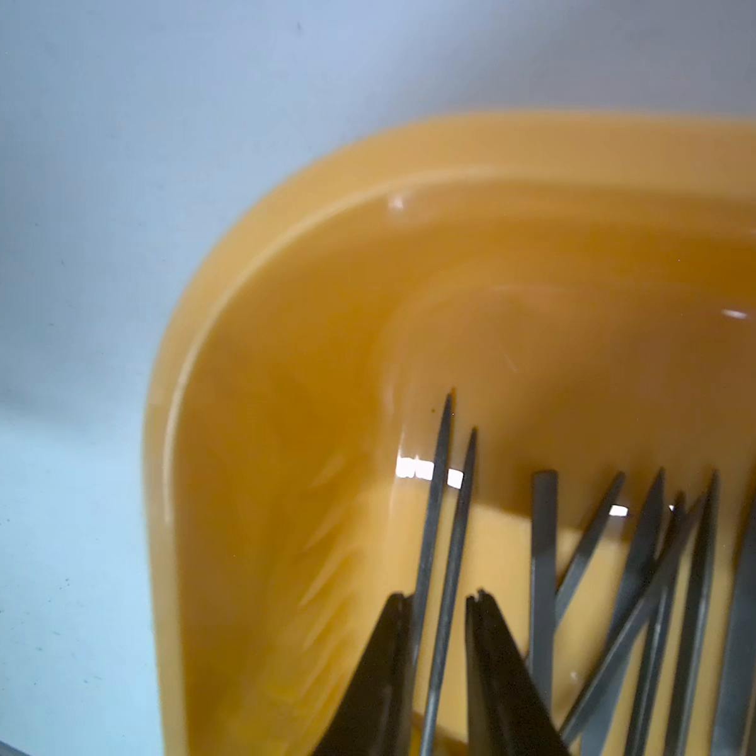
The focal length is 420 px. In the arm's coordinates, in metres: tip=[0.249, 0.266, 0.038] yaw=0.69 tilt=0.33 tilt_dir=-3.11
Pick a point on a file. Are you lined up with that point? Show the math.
File: at (453, 570)
Going straight down, the gripper lands at: (458, 538)
Offset right in the picture: about -0.001 m
Offset up in the picture: about -0.009 m
Picture right, in the arm's axes = (cos(yaw), sin(yaw)) = (cos(0.69), sin(0.69)) = (0.771, 0.637)
Picture up, in the arm's axes = (-sin(yaw), cos(yaw)) = (-0.637, 0.771)
Move = offset right * picture right + offset up * picture up = -0.001 * (0.771, 0.637) + (-0.009) * (-0.637, 0.771) = (0.005, -0.008) m
Target = tip + move = (0.249, 0.266) + (0.005, -0.008) = (0.254, 0.258) m
Distance to move = sqrt(0.005^2 + (-0.008)^2) = 0.009 m
Lined up (within 0.02 m)? 0.009 < 0.02, so yes
